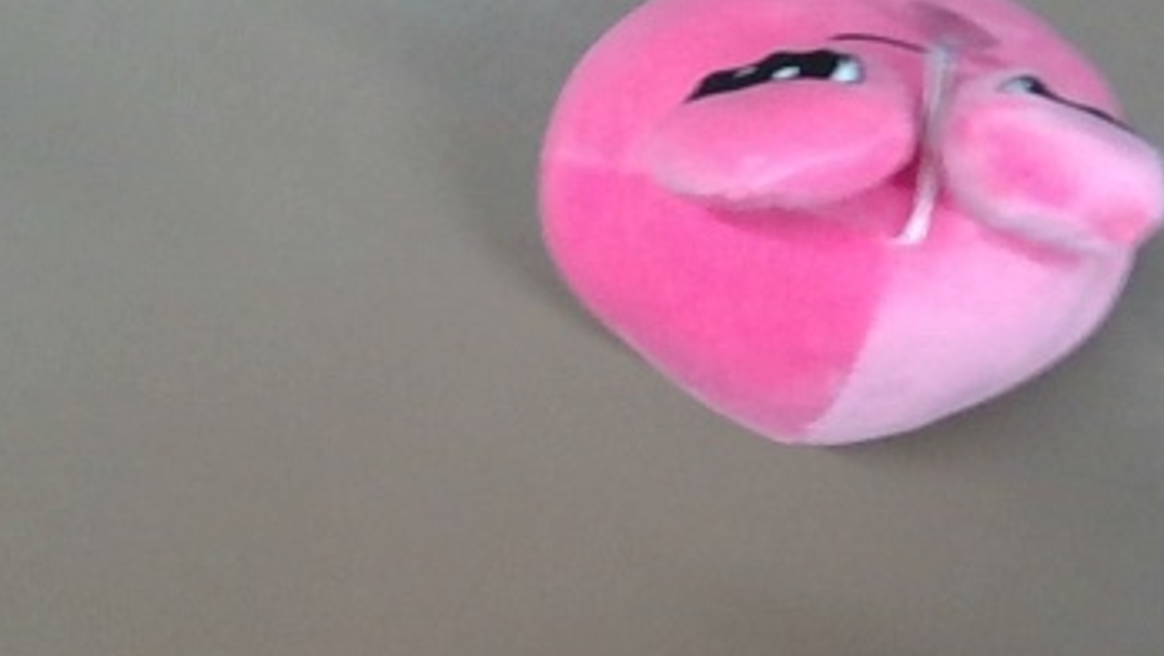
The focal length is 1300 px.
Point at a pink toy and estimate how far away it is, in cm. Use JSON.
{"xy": [847, 192], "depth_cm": 28.4}
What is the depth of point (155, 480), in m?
0.526
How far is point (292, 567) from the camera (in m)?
0.529
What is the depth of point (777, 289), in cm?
33.6
